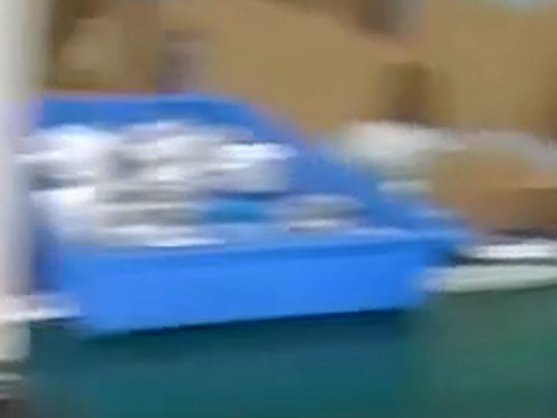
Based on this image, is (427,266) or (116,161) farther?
(116,161)

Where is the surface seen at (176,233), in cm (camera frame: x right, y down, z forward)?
(-9.7, 2.3, 125.6)

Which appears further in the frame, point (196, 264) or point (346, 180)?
point (346, 180)

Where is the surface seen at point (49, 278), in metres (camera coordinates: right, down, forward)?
(-0.204, 0.062, 1.162)

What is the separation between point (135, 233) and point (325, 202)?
20.4 centimetres

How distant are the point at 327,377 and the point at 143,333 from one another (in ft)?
0.624

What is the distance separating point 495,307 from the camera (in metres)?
1.255

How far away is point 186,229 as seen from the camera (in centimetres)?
126.4

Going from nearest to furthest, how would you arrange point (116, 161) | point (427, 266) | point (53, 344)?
point (53, 344) → point (427, 266) → point (116, 161)

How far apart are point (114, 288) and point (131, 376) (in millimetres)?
80

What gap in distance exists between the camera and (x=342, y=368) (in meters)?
1.241

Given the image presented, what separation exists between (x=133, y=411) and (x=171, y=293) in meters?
0.111

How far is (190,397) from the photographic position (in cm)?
120.0

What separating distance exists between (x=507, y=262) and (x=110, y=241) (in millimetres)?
380

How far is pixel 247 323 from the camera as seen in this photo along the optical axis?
1213 millimetres

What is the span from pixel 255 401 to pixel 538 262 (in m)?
0.305

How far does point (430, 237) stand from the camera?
1.276 metres

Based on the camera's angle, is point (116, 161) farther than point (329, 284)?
Yes

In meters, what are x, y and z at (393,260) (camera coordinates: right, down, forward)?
(0.109, 0.049, 1.253)

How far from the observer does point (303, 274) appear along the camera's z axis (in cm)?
123.8

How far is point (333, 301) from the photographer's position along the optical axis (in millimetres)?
1233

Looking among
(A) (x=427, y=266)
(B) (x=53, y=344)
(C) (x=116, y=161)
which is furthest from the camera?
(C) (x=116, y=161)

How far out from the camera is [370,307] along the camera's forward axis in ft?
4.070
